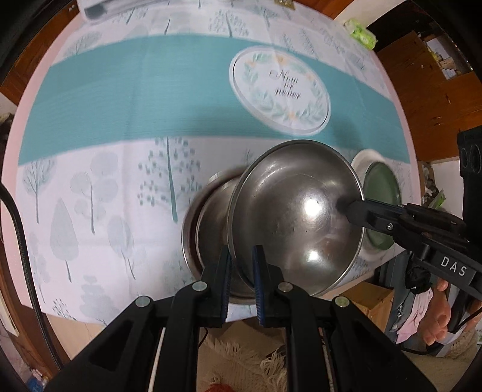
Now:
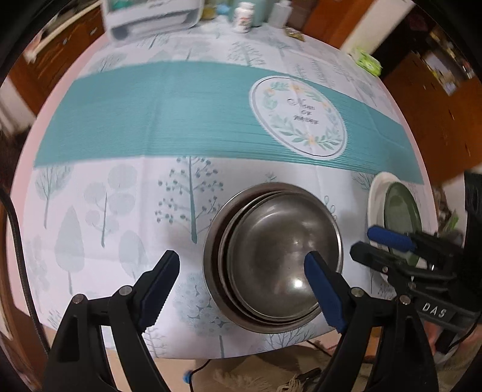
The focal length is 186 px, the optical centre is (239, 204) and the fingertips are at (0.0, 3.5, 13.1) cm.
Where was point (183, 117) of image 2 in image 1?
[160, 96]
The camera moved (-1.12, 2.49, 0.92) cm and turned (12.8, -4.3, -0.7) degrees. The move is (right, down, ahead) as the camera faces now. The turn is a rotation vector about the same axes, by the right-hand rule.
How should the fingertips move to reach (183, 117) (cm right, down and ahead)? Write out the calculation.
In image 1: (160, 96)
Lens distortion: too large to triangulate
Estimated depth ~ 23.6 cm
Right of the camera ~ -8.0 cm
Down from the camera ~ -12.5 cm
From the fingertips = (right, down, depth) - fingertips = (-8.0, -12.5, 23.6) - (0.0, 3.5, 13.1) = (-8.0, -16.0, 10.5) cm
If I closed now, would that point be between the fingertips? no
